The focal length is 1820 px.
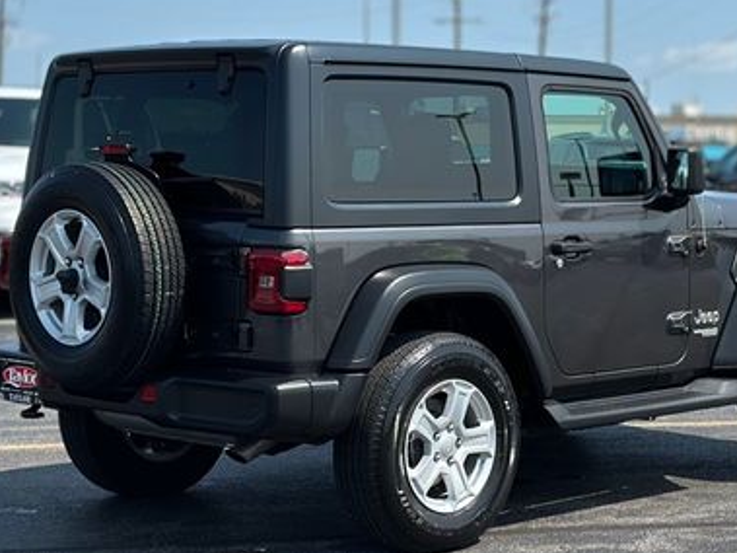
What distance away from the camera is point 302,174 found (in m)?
6.21

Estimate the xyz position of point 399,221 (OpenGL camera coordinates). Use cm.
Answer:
(11, 20, -647)

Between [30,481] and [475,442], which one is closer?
[475,442]

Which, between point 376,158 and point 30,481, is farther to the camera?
point 30,481

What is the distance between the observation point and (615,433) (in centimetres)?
930

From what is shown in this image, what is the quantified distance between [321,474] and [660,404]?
5.36ft

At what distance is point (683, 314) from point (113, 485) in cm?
248

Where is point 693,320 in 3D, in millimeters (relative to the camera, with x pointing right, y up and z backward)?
(1367, -184, -7610)

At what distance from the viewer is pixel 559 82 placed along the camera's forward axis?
23.7ft

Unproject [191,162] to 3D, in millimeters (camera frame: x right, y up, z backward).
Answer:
(-632, 407, -6527)

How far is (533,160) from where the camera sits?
698 centimetres

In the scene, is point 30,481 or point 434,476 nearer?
point 434,476

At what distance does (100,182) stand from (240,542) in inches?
58.0

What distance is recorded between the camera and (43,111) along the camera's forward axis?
7.25m

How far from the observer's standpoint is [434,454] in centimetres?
649

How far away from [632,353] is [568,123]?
3.19 ft

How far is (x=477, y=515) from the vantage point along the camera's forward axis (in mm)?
6570

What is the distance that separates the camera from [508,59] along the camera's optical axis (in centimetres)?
703

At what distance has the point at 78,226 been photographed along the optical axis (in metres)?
6.50

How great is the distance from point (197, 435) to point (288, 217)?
0.84 m

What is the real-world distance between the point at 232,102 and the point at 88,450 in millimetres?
1860
